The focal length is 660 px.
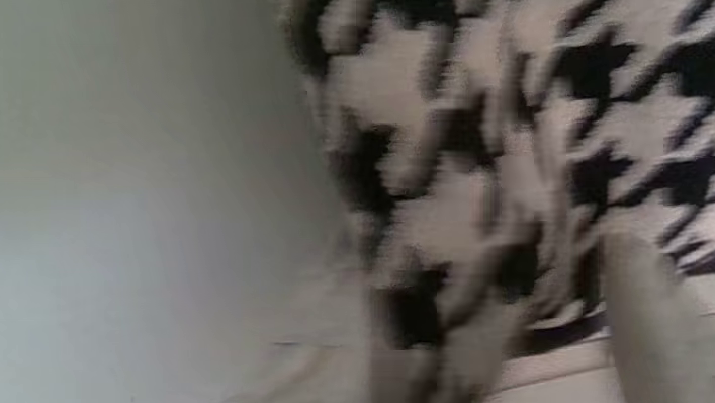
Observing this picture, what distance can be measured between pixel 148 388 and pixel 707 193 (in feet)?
0.449

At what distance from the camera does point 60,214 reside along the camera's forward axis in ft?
0.543

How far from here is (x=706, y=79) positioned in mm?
123

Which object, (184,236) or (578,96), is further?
(184,236)

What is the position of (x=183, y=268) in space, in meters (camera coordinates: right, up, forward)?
(-0.042, -0.017, 0.169)

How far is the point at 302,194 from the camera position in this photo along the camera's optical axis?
6.93 inches

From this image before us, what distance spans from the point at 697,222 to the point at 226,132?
0.114 meters

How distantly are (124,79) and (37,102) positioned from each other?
0.020 m

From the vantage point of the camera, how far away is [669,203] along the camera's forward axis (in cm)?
13.2

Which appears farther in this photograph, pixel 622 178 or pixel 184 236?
pixel 184 236

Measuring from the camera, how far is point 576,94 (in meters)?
0.119

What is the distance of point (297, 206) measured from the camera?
0.176m

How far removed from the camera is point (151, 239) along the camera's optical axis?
0.169 meters

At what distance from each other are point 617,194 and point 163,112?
10.9cm

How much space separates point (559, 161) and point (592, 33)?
0.023m

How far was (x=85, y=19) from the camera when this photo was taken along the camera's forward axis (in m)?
0.165

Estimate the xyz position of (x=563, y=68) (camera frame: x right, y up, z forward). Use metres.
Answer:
(0.037, 0.024, 0.117)

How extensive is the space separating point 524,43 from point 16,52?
0.116m

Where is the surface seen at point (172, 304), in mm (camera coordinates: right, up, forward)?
(-45, -26, 167)

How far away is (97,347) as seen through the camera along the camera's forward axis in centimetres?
16.2
